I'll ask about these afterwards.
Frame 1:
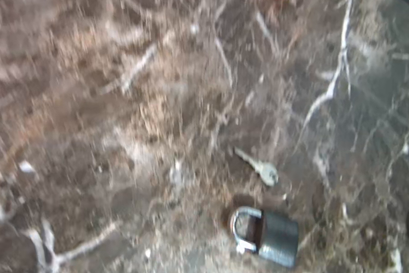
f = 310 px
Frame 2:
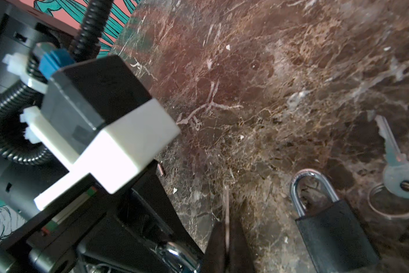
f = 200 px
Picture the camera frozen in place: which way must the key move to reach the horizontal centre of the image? left
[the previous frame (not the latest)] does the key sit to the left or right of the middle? right
